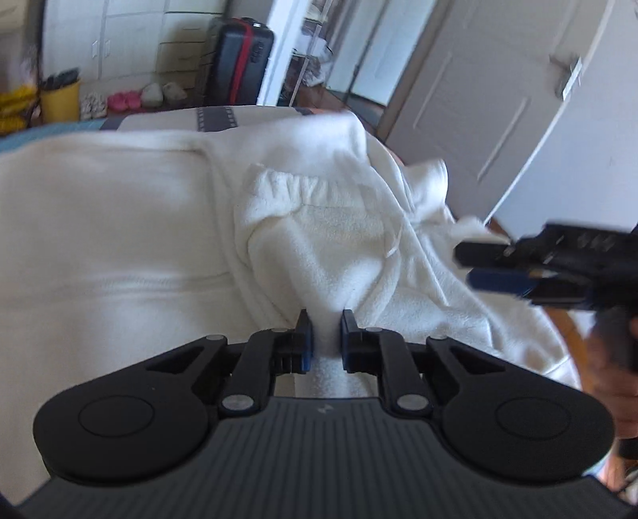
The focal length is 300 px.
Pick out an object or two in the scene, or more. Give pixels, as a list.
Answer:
- fleece (331, 248)

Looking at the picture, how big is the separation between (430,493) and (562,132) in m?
1.41

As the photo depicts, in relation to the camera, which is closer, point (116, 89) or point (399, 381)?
point (399, 381)

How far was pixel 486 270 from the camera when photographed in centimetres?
15.7

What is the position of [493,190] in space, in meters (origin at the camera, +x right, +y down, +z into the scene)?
(0.773, -0.273, 1.188)

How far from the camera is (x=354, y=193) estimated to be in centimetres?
29.9

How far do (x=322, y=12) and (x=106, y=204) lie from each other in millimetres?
1452

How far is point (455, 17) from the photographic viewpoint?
3.609ft

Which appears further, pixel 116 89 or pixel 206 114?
pixel 116 89

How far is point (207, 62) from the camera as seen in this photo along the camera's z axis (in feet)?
2.84

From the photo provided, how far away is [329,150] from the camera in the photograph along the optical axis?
365 millimetres

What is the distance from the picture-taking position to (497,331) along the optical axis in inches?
8.95

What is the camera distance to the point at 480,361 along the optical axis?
0.08m

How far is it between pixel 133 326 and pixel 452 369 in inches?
7.09

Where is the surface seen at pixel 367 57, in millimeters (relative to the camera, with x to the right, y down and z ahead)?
(371, -1650, 2155)

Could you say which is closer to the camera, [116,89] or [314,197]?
[314,197]

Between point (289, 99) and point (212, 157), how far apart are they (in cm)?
138.5

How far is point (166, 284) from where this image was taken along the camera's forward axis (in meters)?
0.19
